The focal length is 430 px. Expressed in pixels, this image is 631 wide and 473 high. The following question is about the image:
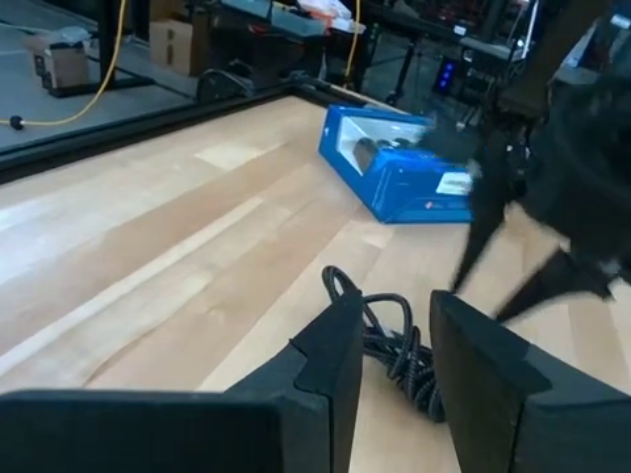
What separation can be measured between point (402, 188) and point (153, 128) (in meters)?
0.29

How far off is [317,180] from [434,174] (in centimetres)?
14.0

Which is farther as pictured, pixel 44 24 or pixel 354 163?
pixel 44 24

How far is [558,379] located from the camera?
60mm

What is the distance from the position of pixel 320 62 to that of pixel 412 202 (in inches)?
79.46

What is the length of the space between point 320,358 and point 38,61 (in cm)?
339.4

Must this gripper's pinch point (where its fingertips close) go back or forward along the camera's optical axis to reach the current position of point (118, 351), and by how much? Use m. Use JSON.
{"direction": "forward", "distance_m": 0.150}

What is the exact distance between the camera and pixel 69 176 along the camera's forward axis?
0.40 meters

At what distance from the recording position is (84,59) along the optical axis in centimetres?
291.7

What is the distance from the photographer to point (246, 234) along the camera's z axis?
1.262 feet

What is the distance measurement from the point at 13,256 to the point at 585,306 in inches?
19.67

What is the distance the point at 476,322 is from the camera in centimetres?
8.3

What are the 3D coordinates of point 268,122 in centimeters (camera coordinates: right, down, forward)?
(-6.6, -16.6, 63.0)

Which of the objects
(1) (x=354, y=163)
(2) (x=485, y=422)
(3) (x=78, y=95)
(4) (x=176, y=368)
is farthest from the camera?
(3) (x=78, y=95)

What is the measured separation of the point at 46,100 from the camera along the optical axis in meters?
2.66

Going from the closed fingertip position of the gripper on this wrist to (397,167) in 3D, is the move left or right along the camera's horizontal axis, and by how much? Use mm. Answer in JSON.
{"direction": "right", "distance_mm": 65}

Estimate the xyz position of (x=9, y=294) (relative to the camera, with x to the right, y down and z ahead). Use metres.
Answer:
(-0.186, 0.036, 0.276)

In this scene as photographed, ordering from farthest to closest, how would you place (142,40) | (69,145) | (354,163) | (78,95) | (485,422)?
(142,40), (78,95), (354,163), (69,145), (485,422)

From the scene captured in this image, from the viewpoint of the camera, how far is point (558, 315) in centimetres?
39.1

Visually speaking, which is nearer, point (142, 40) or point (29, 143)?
point (29, 143)

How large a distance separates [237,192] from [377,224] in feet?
0.49

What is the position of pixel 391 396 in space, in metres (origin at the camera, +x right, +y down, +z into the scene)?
(0.049, 0.104, 0.272)

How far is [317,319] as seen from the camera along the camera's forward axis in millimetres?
88

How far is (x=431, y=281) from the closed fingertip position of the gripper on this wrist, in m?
0.30

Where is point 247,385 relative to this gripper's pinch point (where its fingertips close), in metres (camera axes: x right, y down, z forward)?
(-0.030, 0.002, -0.045)

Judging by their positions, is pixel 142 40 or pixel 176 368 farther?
pixel 142 40

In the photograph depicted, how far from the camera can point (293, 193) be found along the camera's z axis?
0.47 metres
